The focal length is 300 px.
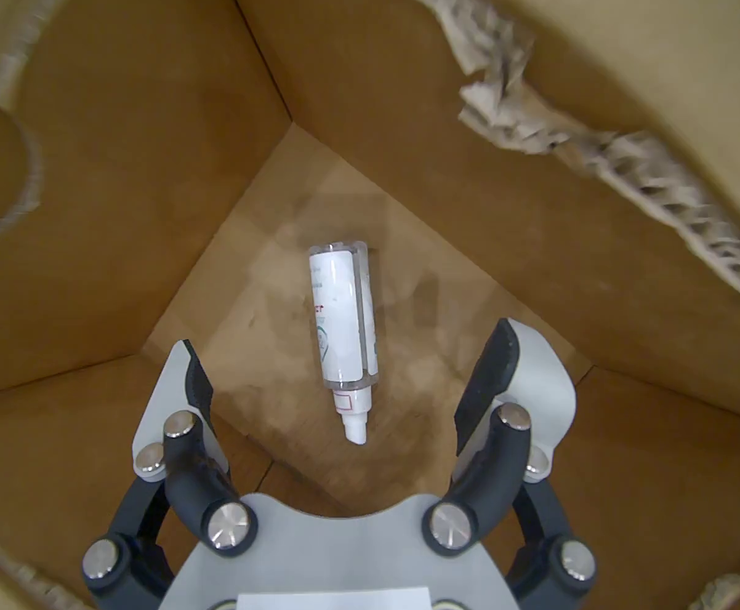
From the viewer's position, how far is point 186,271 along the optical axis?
0.22m

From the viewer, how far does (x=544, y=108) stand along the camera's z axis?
0.07 meters

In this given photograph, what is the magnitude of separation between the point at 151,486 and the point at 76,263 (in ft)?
0.42

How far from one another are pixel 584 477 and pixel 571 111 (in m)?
0.19

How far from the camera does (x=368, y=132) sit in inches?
5.89

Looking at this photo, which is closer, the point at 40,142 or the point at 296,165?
the point at 40,142

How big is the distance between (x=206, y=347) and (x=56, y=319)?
0.10 meters

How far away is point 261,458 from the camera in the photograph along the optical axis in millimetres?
227

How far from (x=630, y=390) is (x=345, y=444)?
7.68 inches

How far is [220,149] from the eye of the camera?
168 mm

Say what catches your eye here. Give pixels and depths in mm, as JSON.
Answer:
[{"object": "small bottle", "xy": [341, 330], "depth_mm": 192}, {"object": "box", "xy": [124, 229], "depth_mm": 147}]

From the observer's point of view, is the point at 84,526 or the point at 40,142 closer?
the point at 40,142

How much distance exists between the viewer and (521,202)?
0.383 ft

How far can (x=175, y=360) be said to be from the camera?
0.319ft

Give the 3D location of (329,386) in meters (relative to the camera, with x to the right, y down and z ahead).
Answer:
(-0.028, 0.055, 0.201)

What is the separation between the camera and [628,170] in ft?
0.22

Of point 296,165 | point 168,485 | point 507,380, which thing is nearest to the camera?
point 168,485

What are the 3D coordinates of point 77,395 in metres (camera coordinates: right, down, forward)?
(-0.181, 0.056, 0.169)
